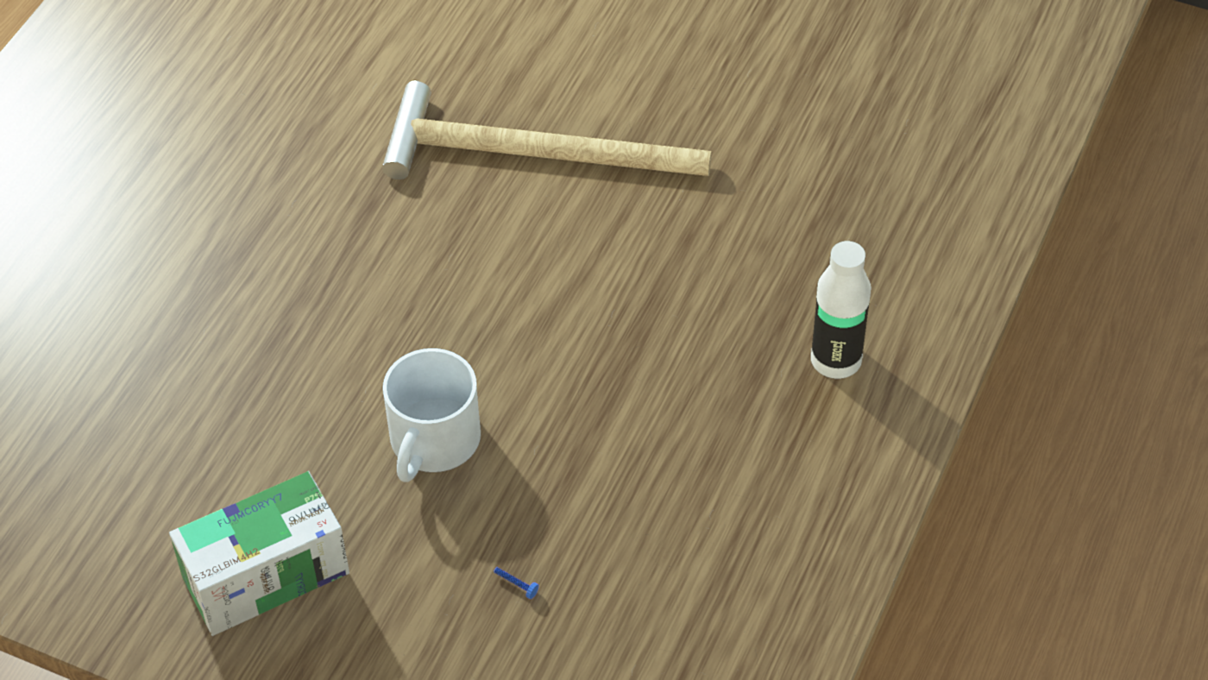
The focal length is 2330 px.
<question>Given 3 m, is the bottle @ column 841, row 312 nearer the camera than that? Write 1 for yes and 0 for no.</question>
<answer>1</answer>
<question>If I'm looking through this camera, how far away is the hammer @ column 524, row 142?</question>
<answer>Around 2.31 m.</answer>
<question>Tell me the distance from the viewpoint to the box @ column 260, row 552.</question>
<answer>Around 1.96 m.</answer>
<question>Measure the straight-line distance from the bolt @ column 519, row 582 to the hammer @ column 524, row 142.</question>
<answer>Around 0.50 m.</answer>
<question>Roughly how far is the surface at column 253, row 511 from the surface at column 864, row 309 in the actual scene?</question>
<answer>Around 0.57 m.</answer>
